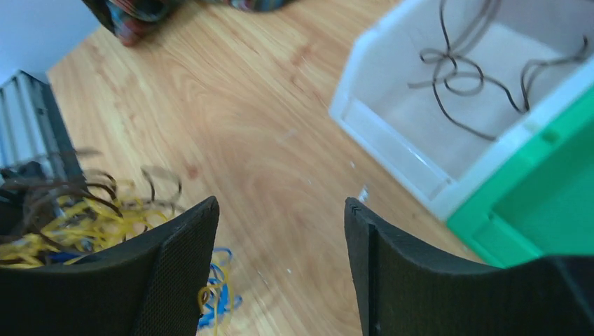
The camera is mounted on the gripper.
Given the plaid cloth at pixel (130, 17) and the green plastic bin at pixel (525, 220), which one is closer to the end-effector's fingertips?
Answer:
The green plastic bin
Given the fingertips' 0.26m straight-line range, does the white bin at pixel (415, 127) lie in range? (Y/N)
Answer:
Y
